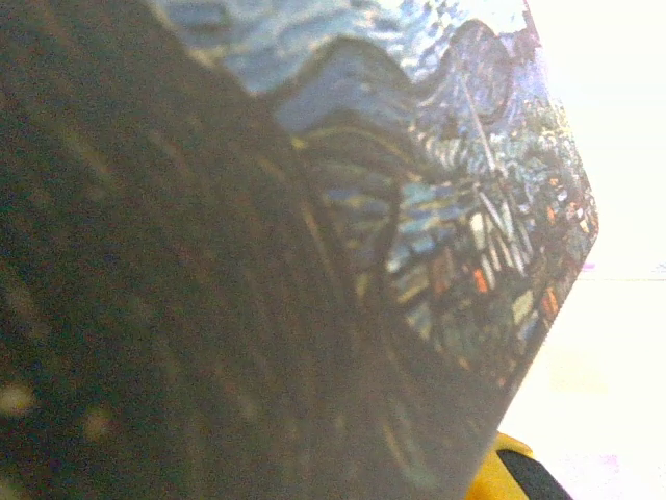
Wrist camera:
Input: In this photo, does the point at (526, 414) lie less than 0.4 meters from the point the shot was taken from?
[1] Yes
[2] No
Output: 2
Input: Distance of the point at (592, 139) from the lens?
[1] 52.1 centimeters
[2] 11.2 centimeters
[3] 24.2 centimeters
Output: 1
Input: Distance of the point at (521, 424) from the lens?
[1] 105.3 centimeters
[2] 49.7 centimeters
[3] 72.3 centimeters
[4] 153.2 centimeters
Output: 3
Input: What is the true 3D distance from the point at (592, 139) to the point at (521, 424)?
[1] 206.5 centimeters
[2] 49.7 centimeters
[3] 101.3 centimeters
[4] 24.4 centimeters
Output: 2
